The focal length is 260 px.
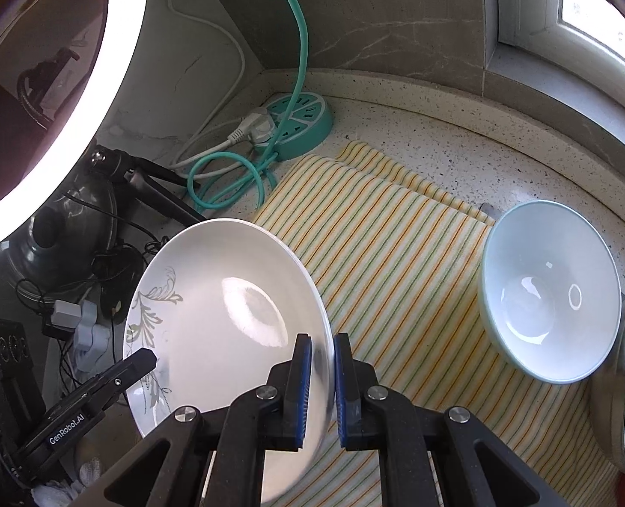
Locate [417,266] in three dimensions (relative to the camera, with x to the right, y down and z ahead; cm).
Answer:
(7.9, 0.9, 18.7)

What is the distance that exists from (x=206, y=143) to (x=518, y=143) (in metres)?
0.422

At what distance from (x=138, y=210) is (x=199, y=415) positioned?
1.630 ft

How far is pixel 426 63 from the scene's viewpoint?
219 millimetres

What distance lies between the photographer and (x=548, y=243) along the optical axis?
0.122 meters

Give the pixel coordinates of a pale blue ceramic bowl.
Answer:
(549,292)

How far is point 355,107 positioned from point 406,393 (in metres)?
0.346

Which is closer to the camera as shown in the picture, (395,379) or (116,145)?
(395,379)

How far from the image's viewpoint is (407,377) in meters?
0.158

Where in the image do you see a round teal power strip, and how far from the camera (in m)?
(302,119), 0.305 m

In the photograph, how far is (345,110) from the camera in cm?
32.9

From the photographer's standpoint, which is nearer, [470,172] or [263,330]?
[263,330]

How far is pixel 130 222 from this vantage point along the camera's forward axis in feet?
1.388

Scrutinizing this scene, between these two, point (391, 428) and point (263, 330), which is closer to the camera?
point (391, 428)

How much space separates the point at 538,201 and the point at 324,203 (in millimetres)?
176

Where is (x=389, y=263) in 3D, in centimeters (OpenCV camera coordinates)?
(5.8, 0.7, 19.6)

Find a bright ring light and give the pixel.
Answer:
(63,116)

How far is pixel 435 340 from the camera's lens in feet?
0.529

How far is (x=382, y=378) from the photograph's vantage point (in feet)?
0.537

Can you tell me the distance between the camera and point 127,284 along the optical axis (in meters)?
0.346
